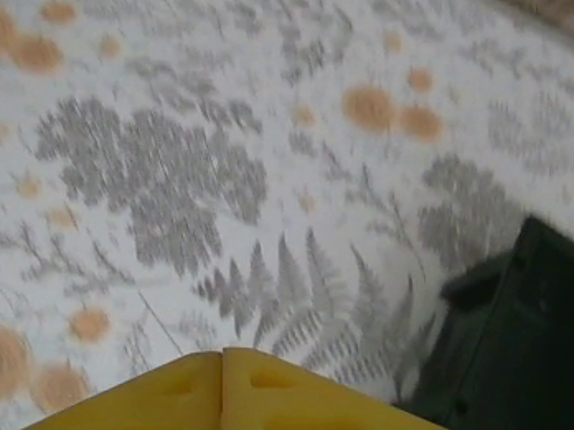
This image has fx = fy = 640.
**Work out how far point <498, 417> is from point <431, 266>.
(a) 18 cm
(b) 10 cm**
b

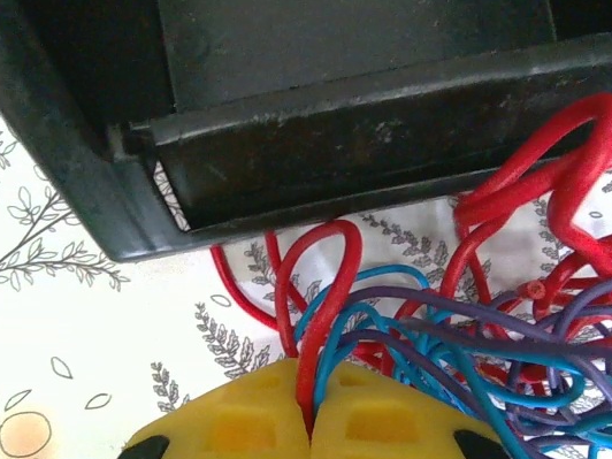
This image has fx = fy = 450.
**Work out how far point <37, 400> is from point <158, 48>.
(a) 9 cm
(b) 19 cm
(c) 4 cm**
a

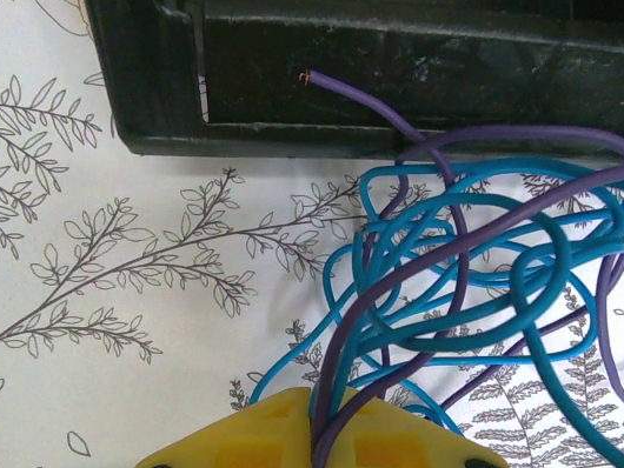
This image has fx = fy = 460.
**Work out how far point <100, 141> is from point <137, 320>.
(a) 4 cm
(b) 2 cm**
a

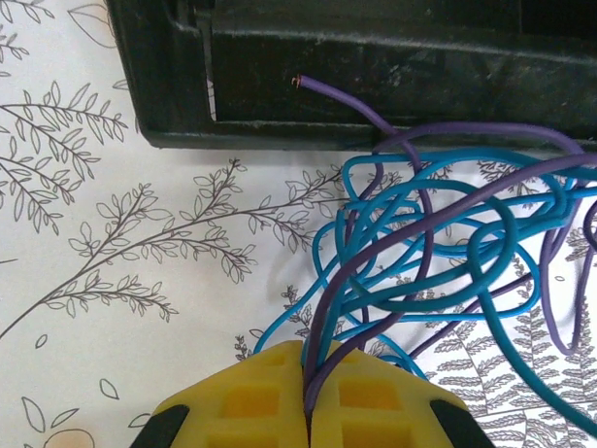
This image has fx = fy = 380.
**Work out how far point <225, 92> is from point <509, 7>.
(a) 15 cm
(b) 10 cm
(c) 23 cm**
b

